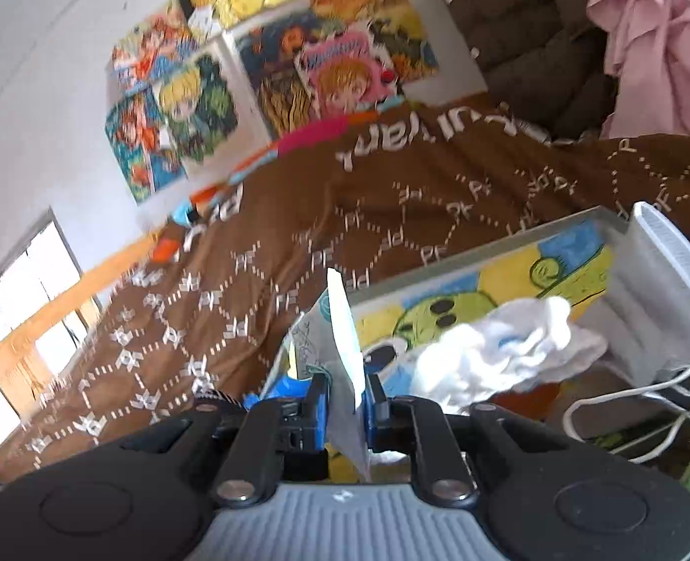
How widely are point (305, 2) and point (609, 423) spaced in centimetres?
114.7

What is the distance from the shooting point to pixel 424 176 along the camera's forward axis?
482 mm

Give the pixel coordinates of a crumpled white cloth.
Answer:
(503, 346)

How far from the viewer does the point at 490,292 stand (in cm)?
33.2

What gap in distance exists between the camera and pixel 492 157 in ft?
1.45

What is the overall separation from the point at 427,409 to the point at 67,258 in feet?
5.75

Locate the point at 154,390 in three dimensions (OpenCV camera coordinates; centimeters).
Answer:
(-23.4, 13.3, 39.3)

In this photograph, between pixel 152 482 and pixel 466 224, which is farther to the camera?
pixel 466 224

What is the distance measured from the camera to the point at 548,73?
478 millimetres

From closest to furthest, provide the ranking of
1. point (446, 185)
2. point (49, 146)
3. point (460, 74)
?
point (446, 185)
point (460, 74)
point (49, 146)

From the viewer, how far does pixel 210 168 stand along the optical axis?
1.07 meters

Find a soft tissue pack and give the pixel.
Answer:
(346, 346)

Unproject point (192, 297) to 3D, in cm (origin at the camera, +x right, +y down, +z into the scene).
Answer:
(-22.7, 2.5, 51.4)

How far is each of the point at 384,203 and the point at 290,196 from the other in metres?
0.18

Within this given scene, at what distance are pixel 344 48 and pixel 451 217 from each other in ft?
2.46

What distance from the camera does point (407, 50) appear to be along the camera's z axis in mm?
871

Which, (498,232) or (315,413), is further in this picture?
(498,232)

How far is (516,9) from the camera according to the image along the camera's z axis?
476mm

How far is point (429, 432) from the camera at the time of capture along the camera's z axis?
0.248 ft
